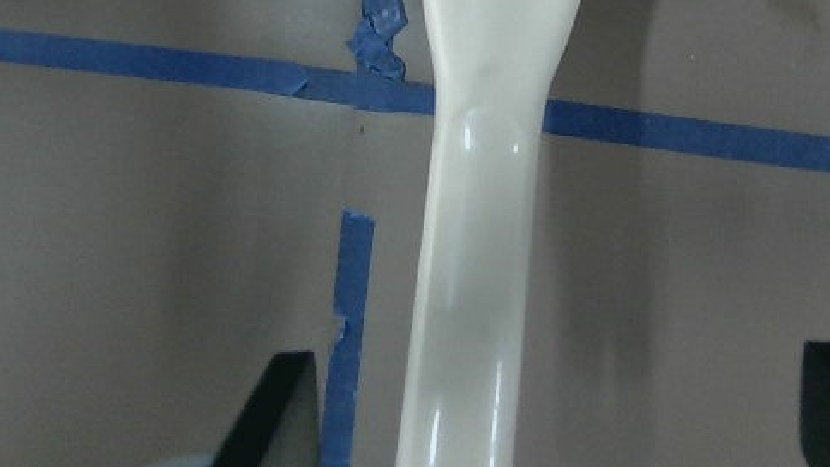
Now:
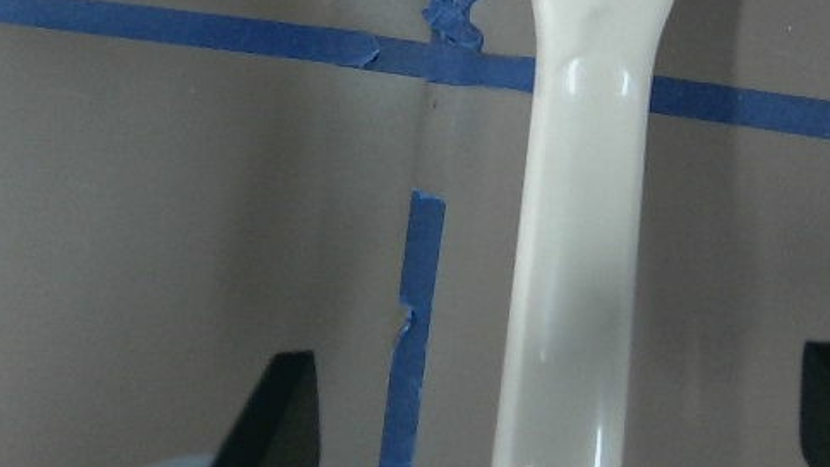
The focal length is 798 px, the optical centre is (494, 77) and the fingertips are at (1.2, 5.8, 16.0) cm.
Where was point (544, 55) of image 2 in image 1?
[441, 106]
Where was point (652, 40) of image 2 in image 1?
[541, 92]
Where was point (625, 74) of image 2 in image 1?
[514, 124]
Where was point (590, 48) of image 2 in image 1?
[482, 101]
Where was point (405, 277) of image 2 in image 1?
[338, 290]
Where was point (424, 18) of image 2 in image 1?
[349, 48]
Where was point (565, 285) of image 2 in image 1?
[459, 316]
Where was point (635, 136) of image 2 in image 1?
[525, 179]
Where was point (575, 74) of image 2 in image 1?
[469, 124]
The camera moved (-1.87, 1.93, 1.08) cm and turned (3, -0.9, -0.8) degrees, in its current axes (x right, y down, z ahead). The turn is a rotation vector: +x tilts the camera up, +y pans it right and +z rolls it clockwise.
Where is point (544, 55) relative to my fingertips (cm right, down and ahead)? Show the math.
Match in image 1: (441, 106)
Lens distortion: small
With the camera's turn undone = (441, 106) rotated by (-3, 0.9, 0.8) degrees = (453, 147)
Shift in y = 147 - 55 = 92 px
Pixels from centre = 147 - 77 = 70 px
Depth = (focal length * move down - pixels from centre * move ahead) / shift = (798 * 1.93 - 70 * 1.08) / 92 = (1540.14 - 75.6) / 92 = 1464.54 / 92 = 15.9 cm
Right of the camera = (x - centre x) * depth / focal length = (544 - 494) * 15.9 / 798 = 1.0 cm
Down from the camera = (y - centre y) * depth / focal length = (55 - 77) * 15.9 / 798 = -0.4 cm
From the fingertips = (right, down, depth) - fingertips = (1.0, -0.4, 15.9) - (1.2, 5.8, 16.0) = (-0.2, -6.2, -0.1) cm
Between the fingers? no
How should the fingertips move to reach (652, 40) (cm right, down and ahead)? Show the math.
Match in image 1: (541, 92)
Lens distortion: small
With the camera's turn undone = (541, 92) rotated by (-3, 0.9, 0.8) degrees = (553, 135)
Shift in x = 553 - 652 = -99 px
Pixels from centre = 553 - 494 = 59 px
Depth = (focal length * move right - pixels from centre * move ahead) / shift = (798 * (-1.87) - 59 * 1.08) / (-99) = (-1492.26 - 63.72) / (-99) = -1555.98 / (-99) = 15.7 cm
Right of the camera = (x - centre x) * depth / focal length = (652 - 494) * 15.7 / 798 = 3.1 cm
Down from the camera = (y - centre y) * depth / focal length = (40 - 77) * 15.7 / 798 = -0.7 cm
From the fingertips = (right, down, depth) - fingertips = (3.1, -0.7, 15.7) - (1.2, 5.8, 16.0) = (1.9, -6.5, -0.3) cm
Between the fingers? no
